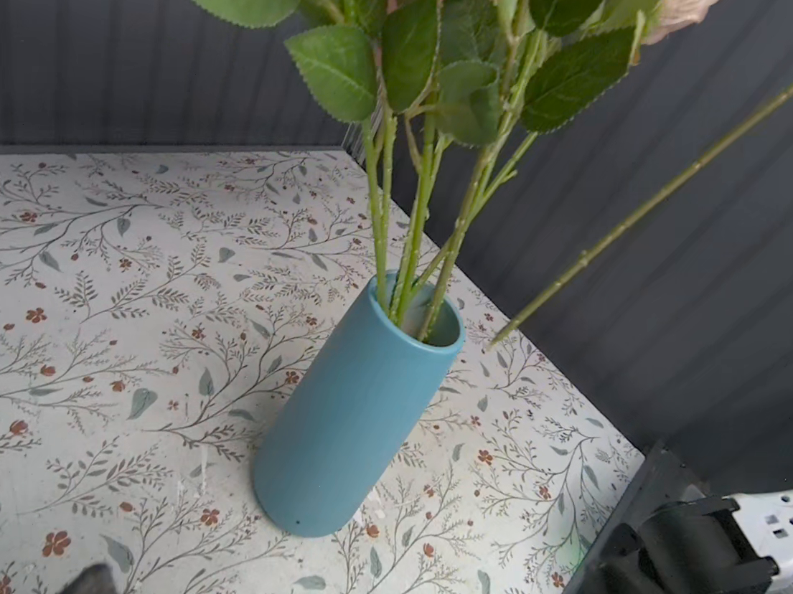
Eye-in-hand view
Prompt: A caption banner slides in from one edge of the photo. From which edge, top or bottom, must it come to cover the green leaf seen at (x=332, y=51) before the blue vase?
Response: top

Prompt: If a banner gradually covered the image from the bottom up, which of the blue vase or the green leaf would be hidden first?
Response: the blue vase

